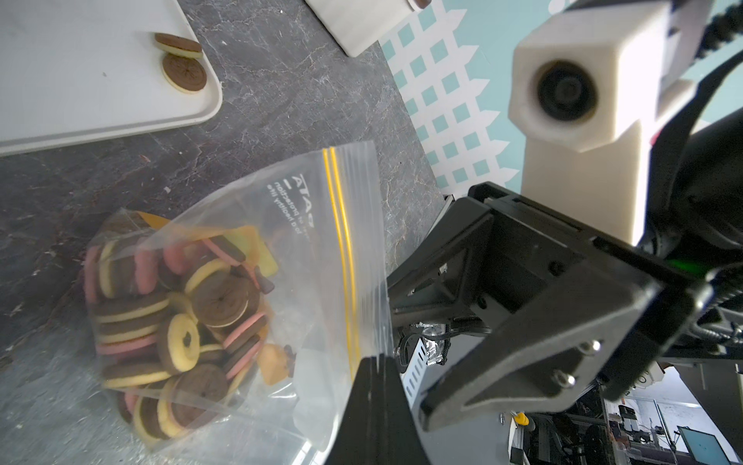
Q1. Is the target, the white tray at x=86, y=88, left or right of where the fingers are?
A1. Left, judging by the image.

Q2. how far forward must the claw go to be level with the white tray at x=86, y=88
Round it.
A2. Around 13 centimetres to go.

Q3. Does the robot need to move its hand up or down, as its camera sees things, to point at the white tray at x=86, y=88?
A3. Up, toward the white tray at x=86, y=88.

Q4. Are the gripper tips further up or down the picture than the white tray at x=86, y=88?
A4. In the picture, the gripper tips appear further down.

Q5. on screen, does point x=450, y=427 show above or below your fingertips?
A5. In the shot, point x=450, y=427 is below the fingertips.

